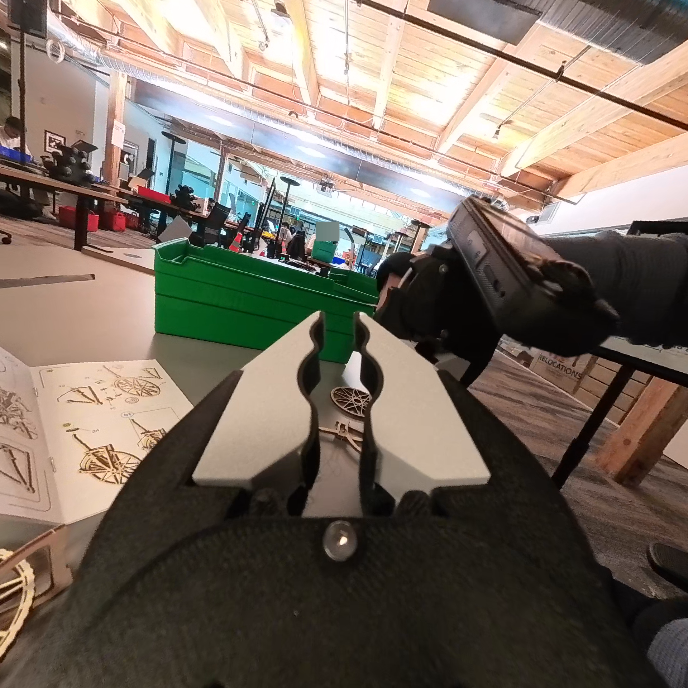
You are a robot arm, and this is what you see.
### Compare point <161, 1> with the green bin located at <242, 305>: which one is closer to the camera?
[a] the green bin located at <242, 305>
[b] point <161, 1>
a

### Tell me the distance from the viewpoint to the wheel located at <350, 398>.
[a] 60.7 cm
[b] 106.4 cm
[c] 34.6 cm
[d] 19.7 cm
c

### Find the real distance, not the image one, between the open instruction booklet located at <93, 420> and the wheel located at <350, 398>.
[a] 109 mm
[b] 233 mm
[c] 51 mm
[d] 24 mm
b

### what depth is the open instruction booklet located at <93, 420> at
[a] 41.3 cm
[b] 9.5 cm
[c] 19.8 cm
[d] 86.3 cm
c

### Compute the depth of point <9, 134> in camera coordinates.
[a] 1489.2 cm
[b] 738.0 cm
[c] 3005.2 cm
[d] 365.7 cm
d

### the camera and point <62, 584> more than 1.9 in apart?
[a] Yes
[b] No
a

